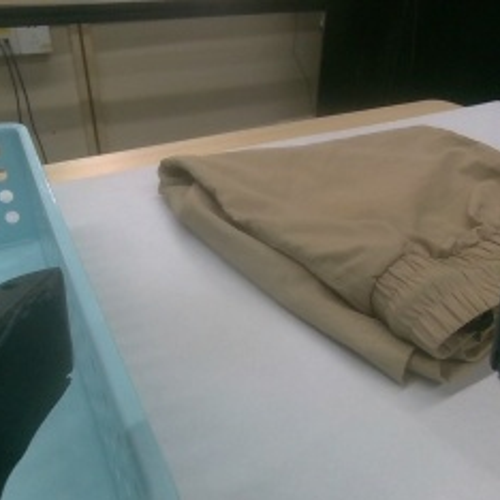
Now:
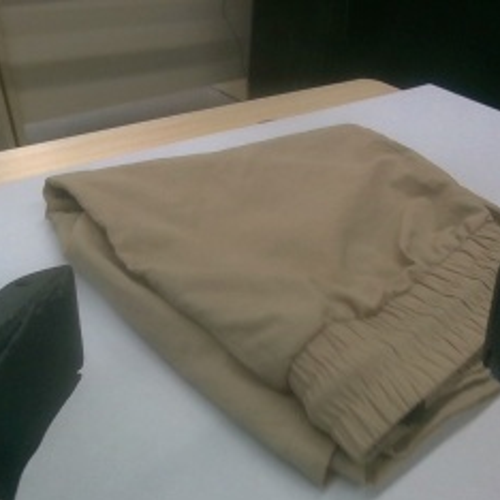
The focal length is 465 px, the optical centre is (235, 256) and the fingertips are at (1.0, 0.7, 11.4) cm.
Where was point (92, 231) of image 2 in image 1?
[202, 195]
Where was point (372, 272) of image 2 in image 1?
[443, 233]
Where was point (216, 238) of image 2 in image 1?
[304, 205]
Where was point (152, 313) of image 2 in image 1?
[254, 253]
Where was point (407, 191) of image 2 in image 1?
[475, 175]
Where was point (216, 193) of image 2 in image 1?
[303, 175]
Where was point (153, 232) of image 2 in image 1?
[252, 197]
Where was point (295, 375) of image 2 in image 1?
[379, 291]
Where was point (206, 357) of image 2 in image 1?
[300, 285]
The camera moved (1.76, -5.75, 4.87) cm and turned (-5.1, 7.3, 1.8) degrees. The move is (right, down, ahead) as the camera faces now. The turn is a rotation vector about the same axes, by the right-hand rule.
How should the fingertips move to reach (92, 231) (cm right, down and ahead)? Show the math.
Same point in image 1: (202, 195)
Lens distortion: small
With the camera's turn undone = (202, 195) rotated by (5.1, -7.3, -1.8) degrees = (138, 153)
Parallax in y = 153 - 231 = -78 px
Pixels from centre = 153 - 256 = -103 px
Depth = (focal length * move down - pixels from centre * move ahead) / parallax = (465 * (-5.75) - (-103) * 4.87) / (-78) = (-2673.75 - (-501.61)) / (-78) = -2172.14 / (-78) = 27.8 cm
Right of the camera = (x - centre x) * depth / focal length = (92 - 235) * 27.8 / 465 = -8.5 cm
Down from the camera = (y - centre y) * depth / focal length = (231 - 256) * 27.8 / 465 = -1.5 cm
Offset = (right, down, depth) - fingertips = (-8.5, -1.5, 27.8) - (1.0, 0.7, 11.4) = (-9.5, -2.2, 16.4) cm
Is that point where the fingertips would close? no
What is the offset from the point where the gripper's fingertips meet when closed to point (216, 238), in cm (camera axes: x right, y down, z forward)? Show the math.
Same point in image 1: (304, 205)
Lens distortion: small
With the camera's turn undone = (304, 205) rotated by (5.1, -7.3, -1.8) degrees = (242, 162)
Parallax in y = 162 - 238 = -76 px
Pixels from centre = 162 - 256 = -94 px
Depth = (focal length * move down - pixels from centre * move ahead) / parallax = (465 * (-5.75) - (-94) * 4.87) / (-76) = (-2673.75 - (-457.78)) / (-76) = -2215.97 / (-76) = 29.2 cm
Right of the camera = (x - centre x) * depth / focal length = (216 - 235) * 29.2 / 465 = -1.2 cm
Down from the camera = (y - centre y) * depth / focal length = (238 - 256) * 29.2 / 465 = -1.1 cm
Offset = (right, down, depth) - fingertips = (-1.2, -1.1, 29.2) - (1.0, 0.7, 11.4) = (-2.2, -1.8, 17.8) cm
Is that point where the fingertips would close? no
